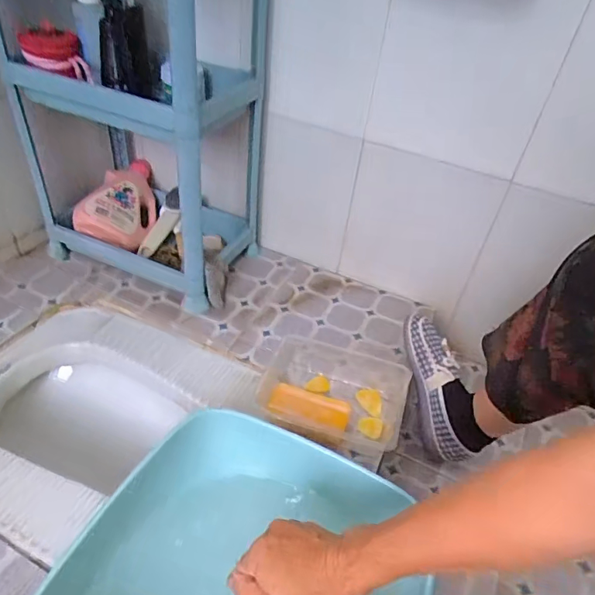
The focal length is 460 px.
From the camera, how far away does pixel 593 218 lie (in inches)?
28.16

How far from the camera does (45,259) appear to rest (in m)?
0.977

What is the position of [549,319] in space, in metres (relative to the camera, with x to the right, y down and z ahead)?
(0.265, 0.023, 0.484)

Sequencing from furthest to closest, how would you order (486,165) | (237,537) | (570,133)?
1. (486,165)
2. (570,133)
3. (237,537)

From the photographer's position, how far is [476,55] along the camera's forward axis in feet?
2.708

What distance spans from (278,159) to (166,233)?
280mm

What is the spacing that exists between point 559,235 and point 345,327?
1.296ft

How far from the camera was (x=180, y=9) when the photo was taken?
0.648m

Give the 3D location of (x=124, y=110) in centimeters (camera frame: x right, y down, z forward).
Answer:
(-25.1, -27.2, 66.8)

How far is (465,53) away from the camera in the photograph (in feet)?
2.667

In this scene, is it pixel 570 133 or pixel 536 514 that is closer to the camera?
pixel 536 514

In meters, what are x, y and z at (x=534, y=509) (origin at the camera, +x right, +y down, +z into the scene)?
(0.161, 0.144, 0.314)

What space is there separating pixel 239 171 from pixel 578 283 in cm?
70.3

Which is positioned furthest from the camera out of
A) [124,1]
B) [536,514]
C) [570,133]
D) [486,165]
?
[486,165]

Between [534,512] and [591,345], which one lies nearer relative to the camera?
[534,512]

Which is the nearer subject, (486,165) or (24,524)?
(24,524)

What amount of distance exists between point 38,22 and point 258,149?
1.338ft

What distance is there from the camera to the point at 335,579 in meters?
0.372

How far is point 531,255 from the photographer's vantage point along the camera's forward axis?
802mm

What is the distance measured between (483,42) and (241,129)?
1.478 feet

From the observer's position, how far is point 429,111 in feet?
3.274

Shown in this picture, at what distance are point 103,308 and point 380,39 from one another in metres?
0.707

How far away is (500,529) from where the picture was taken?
32.3 cm
